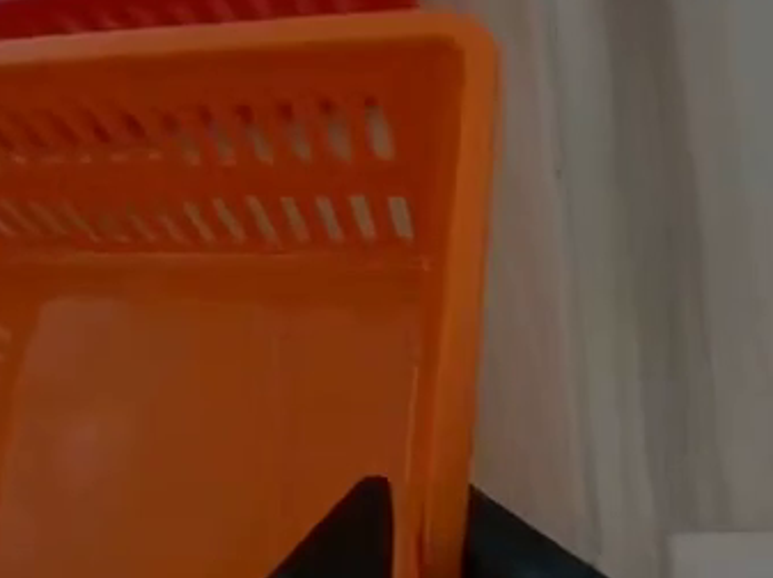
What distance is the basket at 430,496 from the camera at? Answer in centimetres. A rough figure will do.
9

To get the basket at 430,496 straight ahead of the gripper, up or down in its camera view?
up

